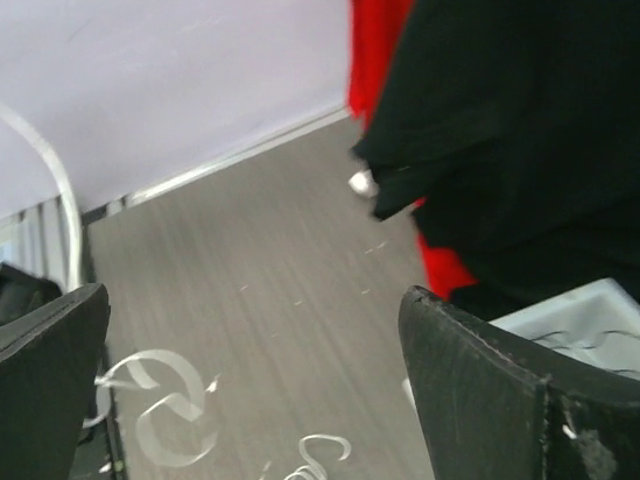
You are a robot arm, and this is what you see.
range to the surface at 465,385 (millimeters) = 106
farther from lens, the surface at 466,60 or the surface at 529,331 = surface at 529,331
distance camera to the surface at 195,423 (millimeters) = 481
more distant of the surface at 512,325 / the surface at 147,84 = surface at 147,84
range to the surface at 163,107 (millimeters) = 726
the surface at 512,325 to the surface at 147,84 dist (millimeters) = 560
